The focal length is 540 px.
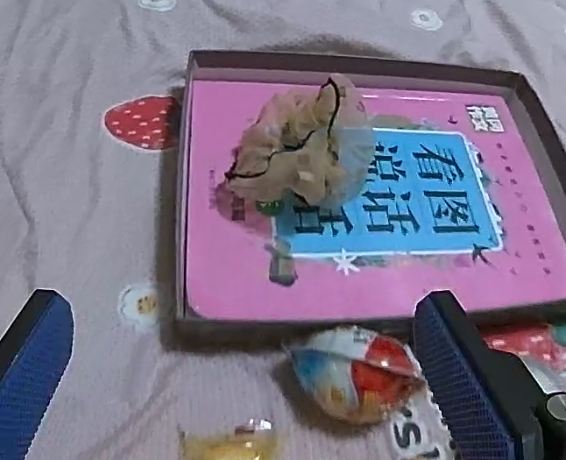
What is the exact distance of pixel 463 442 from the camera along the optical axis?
93mm

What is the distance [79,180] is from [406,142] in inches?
10.02

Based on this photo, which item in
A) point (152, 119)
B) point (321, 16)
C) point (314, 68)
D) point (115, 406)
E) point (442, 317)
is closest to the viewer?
point (442, 317)

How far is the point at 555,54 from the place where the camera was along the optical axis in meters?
0.523

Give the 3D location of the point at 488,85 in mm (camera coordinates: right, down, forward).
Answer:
(193, -129, 465)

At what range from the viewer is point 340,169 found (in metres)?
0.347

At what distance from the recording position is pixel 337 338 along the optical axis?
0.289 meters

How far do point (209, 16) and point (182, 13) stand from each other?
26mm

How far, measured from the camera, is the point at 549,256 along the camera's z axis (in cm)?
38.0

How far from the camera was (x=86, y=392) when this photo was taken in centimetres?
28.0

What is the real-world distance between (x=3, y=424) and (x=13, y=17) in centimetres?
47.6

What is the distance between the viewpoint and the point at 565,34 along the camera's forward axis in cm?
55.4

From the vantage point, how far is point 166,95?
421mm

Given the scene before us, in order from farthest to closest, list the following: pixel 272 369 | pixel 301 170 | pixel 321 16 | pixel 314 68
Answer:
pixel 321 16 > pixel 314 68 > pixel 301 170 > pixel 272 369

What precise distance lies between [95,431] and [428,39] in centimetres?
44.7

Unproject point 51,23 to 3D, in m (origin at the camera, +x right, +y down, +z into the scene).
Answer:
(-0.215, -0.188, 0.443)

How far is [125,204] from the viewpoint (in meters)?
0.359

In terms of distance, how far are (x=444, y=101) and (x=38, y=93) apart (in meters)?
0.349

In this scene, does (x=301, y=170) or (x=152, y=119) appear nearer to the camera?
(x=301, y=170)

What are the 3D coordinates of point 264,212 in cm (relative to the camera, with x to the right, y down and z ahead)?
(-1.3, -1.2, 37.3)

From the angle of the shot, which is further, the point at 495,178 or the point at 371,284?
the point at 495,178

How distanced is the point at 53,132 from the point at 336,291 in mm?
238

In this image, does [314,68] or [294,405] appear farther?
[314,68]
